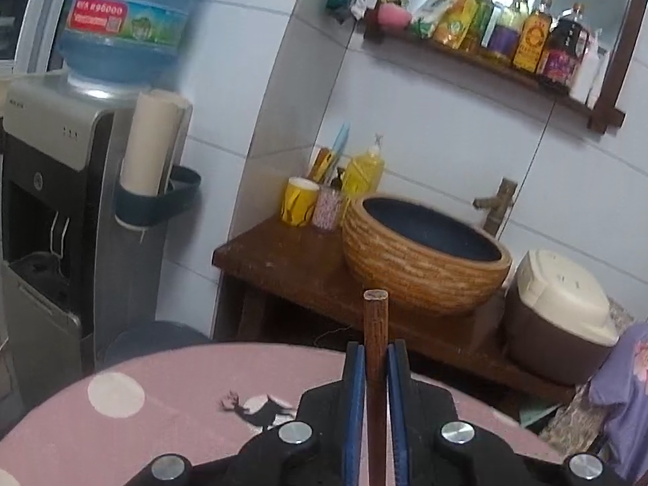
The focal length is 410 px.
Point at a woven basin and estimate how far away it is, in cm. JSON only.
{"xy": [441, 265], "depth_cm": 75.1}
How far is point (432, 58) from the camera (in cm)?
103.9
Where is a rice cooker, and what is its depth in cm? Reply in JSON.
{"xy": [560, 332], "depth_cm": 67.9}
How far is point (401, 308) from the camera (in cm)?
82.3
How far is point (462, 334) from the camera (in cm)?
80.9
